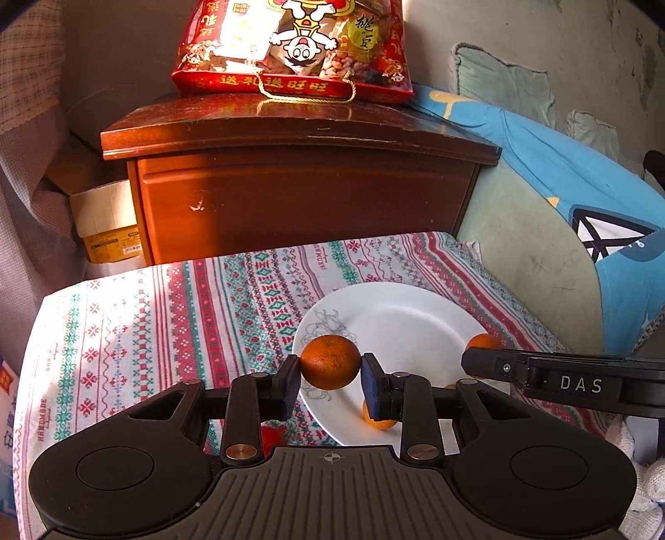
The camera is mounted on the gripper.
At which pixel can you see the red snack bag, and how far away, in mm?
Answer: 290,45, 359 mm
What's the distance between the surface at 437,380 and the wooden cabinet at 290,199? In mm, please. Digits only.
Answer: 242
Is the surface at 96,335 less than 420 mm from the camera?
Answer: Yep.
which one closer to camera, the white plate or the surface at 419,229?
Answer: white plate
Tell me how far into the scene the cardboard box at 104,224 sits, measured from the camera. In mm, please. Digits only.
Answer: 365
